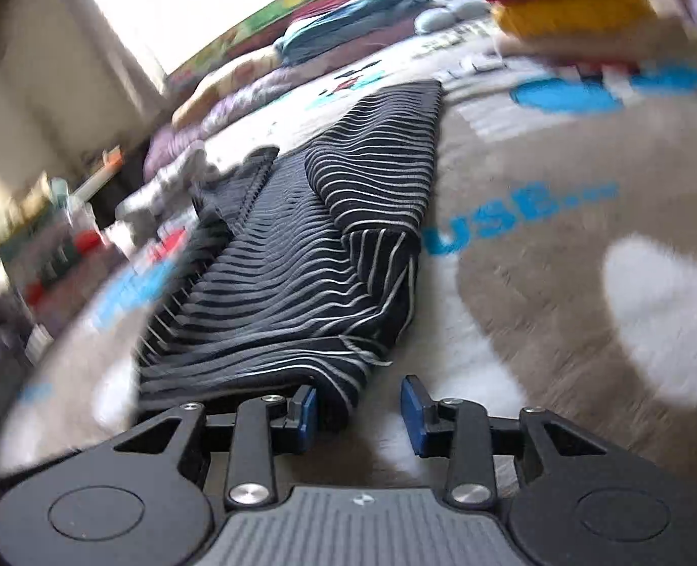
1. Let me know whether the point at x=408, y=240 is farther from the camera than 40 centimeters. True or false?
false
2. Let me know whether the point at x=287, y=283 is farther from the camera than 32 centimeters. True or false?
false
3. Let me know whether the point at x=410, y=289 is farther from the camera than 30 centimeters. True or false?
false
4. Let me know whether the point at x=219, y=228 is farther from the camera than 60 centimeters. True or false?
false
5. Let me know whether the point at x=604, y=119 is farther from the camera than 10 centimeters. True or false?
true
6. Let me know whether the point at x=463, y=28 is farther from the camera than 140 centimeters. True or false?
false
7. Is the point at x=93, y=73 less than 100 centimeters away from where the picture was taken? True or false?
false
